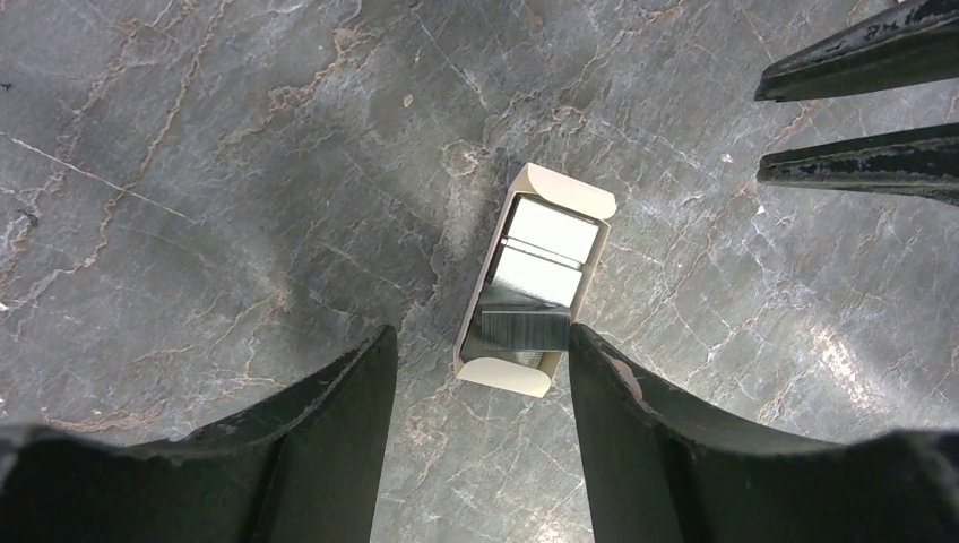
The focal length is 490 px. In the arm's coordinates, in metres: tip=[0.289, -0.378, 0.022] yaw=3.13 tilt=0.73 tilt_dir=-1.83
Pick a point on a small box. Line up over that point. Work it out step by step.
Small box: at (498, 370)
Going straight down, the gripper lands at: (480, 333)
Error right in the image ≈ 0.004 m
Error up in the image ≈ -0.009 m
Image right, in the arm's axes = (cos(yaw), sin(yaw)) = (cos(3.13), sin(3.13)) = (-1.000, 0.012)
Image up, in the arm's axes = (-sin(yaw), cos(yaw)) = (-0.012, -1.000)
Move = error right * image right + error up * image up = 0.004 * (-1.000, 0.012) + (-0.009) * (-0.012, -1.000) = (-0.004, 0.009) m
Target = tip + move = (0.289, -0.378) + (-0.004, 0.009) = (0.285, -0.369) m
Distance to move = sqrt((-0.004)^2 + 0.009^2) = 0.010 m
Already lined up (within 0.02 m)? 0.010 < 0.02, so yes
